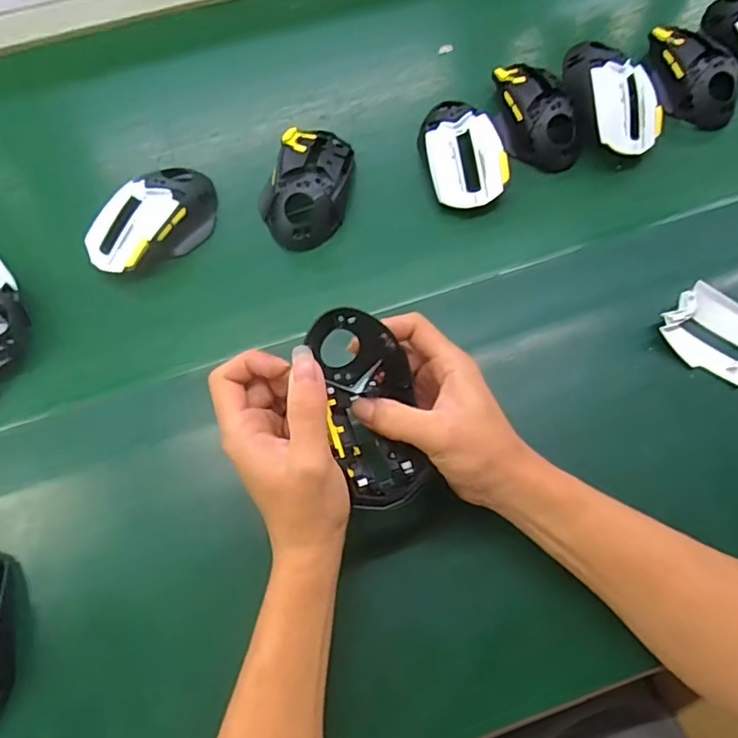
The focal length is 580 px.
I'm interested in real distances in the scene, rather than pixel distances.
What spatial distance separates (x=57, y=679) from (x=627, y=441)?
0.440 m

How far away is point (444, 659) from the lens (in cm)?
39.4

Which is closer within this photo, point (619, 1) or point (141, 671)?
point (141, 671)

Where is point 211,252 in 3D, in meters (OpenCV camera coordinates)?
(-0.139, -0.103, 0.513)

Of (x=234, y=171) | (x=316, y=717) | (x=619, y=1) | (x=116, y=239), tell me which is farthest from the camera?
(x=619, y=1)

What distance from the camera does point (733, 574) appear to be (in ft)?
1.128

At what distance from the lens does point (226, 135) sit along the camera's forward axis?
1.749ft

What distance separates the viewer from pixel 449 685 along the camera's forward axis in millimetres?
391

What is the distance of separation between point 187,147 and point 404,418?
350mm

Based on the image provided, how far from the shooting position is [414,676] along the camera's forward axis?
38.9cm

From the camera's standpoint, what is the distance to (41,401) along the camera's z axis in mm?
476

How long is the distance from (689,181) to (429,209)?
0.238 metres

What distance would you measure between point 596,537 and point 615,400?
146 mm

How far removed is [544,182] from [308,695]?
44.2 cm

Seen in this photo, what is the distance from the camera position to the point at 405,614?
398 millimetres

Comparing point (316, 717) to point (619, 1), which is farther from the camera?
point (619, 1)

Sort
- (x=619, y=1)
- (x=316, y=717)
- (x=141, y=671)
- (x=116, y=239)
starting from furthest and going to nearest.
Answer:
(x=619, y=1) → (x=116, y=239) → (x=141, y=671) → (x=316, y=717)

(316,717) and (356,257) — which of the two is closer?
(316,717)

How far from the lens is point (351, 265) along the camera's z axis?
532mm

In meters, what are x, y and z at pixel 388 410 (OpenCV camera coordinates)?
(0.012, 0.025, 0.347)

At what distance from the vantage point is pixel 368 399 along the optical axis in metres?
0.362

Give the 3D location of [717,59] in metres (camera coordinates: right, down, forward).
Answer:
(0.317, -0.281, 0.529)

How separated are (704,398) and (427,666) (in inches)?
11.17
